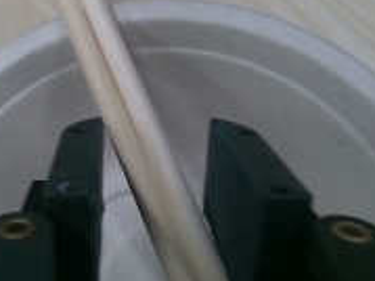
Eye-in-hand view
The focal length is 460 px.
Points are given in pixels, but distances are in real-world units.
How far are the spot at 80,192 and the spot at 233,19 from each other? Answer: Around 6.3 cm.
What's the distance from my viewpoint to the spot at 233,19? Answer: Looks like 11.3 cm.
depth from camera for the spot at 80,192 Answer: Approximately 7.0 cm.
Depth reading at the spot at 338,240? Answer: Close to 7.0 cm.
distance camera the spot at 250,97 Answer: That's 12.4 cm.
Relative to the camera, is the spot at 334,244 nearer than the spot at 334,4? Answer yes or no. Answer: yes
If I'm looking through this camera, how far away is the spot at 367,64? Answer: The camera is 16.4 cm from the spot at 367,64.
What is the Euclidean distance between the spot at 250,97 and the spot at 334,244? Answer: Straight line: 6.1 cm.
